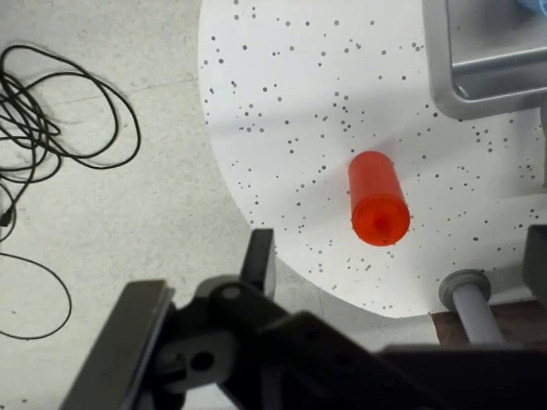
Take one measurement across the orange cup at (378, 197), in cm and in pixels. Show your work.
Physical size ≈ 3.1 cm
Endpoints: (350, 200), (403, 196)
Size in the image = √((403 − 350)² + (200 − 196)²) = 53 px
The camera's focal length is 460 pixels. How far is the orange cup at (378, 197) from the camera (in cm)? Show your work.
Distance = focal length × physical size ÷ size in the image = 460 × 3.1 ÷ 53 = 26.9 cm
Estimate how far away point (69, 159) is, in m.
0.948
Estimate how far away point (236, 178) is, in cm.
35.5
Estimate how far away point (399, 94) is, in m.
0.326
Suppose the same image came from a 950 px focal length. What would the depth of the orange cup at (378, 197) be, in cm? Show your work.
Distance = focal length × physical size ÷ size in the image = 950 × 3.1 ÷ 53 = 55.6 cm
